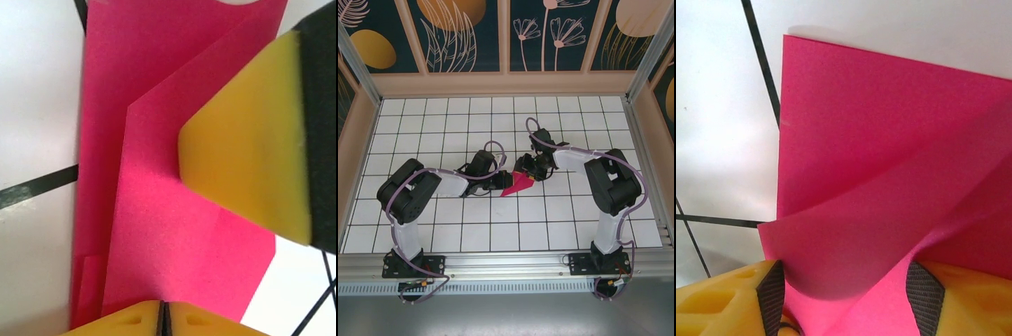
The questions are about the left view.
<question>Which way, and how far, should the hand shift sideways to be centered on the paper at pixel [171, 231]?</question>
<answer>Right: 0.2 centimetres</answer>
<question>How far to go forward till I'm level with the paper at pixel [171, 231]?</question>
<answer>2.1 centimetres</answer>
